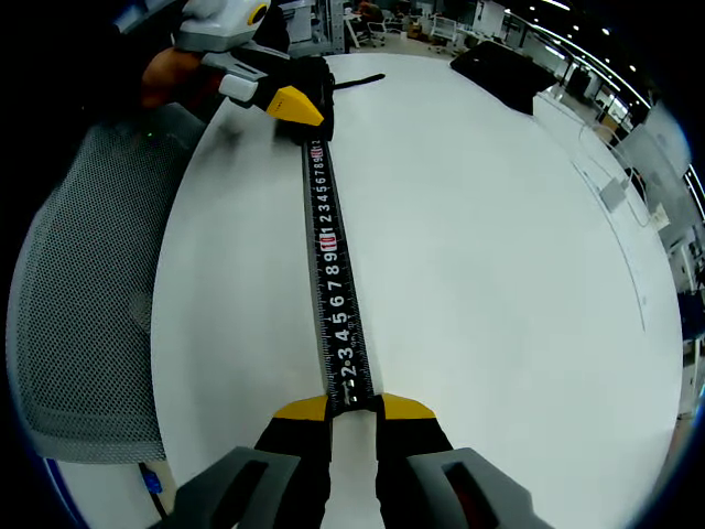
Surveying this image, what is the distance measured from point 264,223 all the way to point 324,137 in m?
0.104

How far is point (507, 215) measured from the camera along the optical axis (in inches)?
6.87

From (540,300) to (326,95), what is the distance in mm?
264

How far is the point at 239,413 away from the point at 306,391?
51 mm

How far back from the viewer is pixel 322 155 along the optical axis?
182 millimetres

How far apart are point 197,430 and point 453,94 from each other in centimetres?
51.1

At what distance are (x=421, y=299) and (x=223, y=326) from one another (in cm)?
13.8

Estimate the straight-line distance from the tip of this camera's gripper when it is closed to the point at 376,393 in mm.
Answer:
12

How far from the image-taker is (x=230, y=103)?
27.3 cm

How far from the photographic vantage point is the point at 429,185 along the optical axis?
0.183 m

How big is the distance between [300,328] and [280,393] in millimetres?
44

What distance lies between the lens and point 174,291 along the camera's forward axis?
152mm

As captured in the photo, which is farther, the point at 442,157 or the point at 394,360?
the point at 442,157

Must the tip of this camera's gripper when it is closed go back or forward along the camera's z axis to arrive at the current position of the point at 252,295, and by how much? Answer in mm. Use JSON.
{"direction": "forward", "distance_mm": 25}

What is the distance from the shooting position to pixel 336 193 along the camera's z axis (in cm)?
16.4

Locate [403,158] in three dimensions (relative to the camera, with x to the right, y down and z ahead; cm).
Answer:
(4.6, -11.4, 19.6)

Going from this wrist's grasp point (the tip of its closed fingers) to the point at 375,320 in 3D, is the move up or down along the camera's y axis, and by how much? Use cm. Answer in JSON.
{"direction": "up", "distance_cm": 3.6}

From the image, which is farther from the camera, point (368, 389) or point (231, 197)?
point (231, 197)

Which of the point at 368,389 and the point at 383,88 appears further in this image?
the point at 383,88

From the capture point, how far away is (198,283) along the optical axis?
0.506 feet

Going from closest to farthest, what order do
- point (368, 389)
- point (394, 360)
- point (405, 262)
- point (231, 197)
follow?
1. point (368, 389)
2. point (394, 360)
3. point (405, 262)
4. point (231, 197)

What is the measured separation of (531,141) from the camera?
0.228m

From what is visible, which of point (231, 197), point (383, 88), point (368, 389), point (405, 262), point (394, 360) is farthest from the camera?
point (383, 88)

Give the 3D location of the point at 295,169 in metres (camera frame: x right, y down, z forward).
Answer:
(-0.054, -0.101, 0.193)

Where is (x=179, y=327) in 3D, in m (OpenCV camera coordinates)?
(-0.136, 0.038, 0.141)

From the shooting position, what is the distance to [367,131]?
0.212 meters

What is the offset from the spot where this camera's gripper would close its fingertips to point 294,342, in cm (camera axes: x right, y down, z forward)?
(-4.2, -2.2, 1.4)
